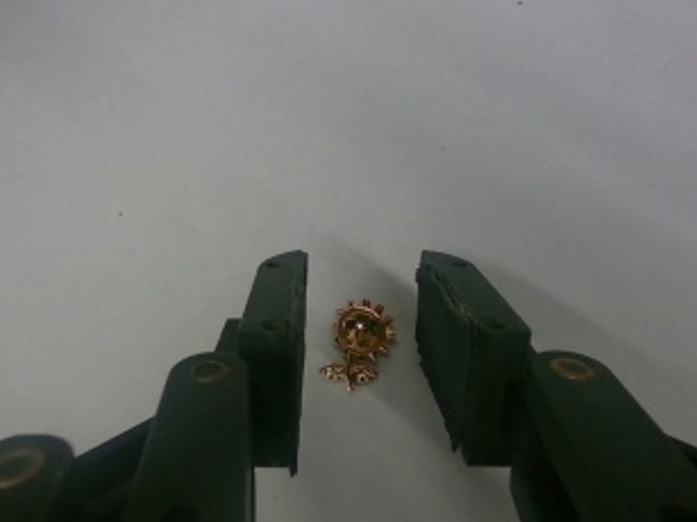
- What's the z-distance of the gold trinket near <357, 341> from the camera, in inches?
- Depth: 4.7 in.
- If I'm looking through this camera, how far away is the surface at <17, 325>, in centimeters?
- Approximately 13.7 cm.
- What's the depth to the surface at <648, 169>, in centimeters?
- Maybe 11.5 cm.
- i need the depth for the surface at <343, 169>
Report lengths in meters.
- Looks like 0.127 m.
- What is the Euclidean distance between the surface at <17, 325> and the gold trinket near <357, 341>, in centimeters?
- It comes to 10.0 cm.
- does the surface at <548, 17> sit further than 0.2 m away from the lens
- no
